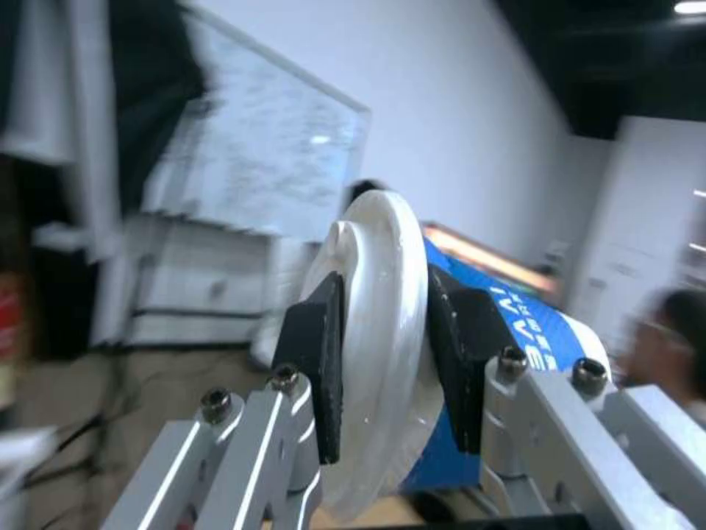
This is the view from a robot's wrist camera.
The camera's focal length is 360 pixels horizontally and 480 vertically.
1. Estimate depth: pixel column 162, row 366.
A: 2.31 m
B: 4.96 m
A
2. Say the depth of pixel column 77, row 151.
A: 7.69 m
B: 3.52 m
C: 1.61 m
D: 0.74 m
D
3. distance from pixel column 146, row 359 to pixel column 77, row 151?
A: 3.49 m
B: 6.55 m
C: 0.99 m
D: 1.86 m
D
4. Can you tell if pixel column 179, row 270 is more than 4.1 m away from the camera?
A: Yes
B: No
B
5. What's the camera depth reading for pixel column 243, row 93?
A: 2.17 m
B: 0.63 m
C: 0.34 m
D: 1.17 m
A
